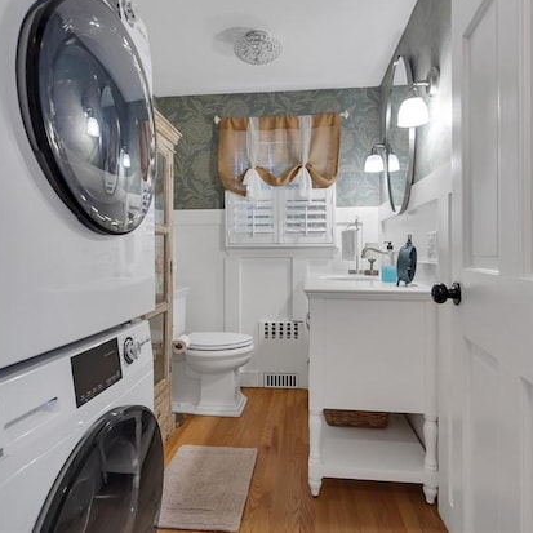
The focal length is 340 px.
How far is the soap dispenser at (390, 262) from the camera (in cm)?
183.5
